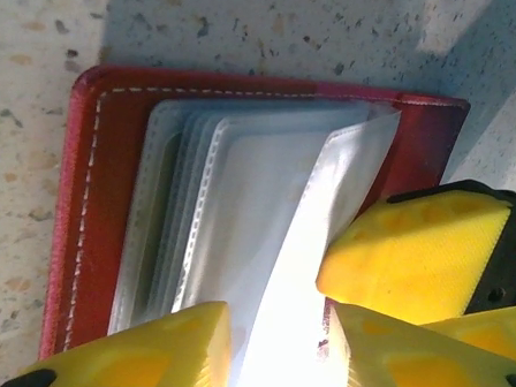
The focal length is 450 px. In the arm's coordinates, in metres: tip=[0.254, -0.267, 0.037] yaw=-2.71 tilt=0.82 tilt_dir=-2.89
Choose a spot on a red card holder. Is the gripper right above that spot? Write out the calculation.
Red card holder: pixel (113, 98)
Where the gripper would land: (234, 289)
Gap right in the picture ≈ -0.015 m
Gap up in the picture ≈ 0.051 m
Picture right, in the arm's axes = (cos(yaw), sin(yaw)) = (cos(-2.71), sin(-2.71)) = (-0.908, -0.418)
Picture up, in the arm's axes = (-sin(yaw), cos(yaw)) = (0.418, -0.908)
Move = gap right × picture right + gap up × picture up = -0.015 × (-0.908, -0.418) + 0.051 × (0.418, -0.908) = (0.035, -0.040) m
Goal = tip + move = (0.254, -0.267) + (0.035, -0.040) = (0.289, -0.307) m
Length of the move = √(0.035² + (-0.040)²) = 0.053 m
Lined up (within 0.02 m)? 0.053 ≥ 0.02, so no
